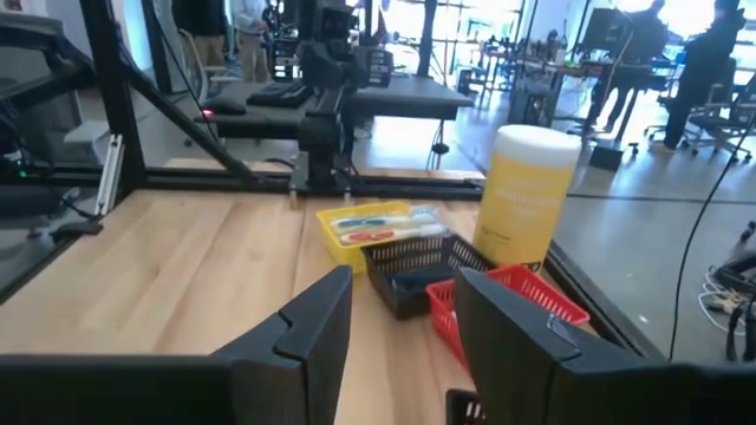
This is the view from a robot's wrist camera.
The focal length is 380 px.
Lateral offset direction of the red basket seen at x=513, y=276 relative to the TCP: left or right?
Right

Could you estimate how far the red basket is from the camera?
~498 mm

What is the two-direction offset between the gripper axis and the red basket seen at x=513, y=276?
Right: 169 mm, down: 194 mm

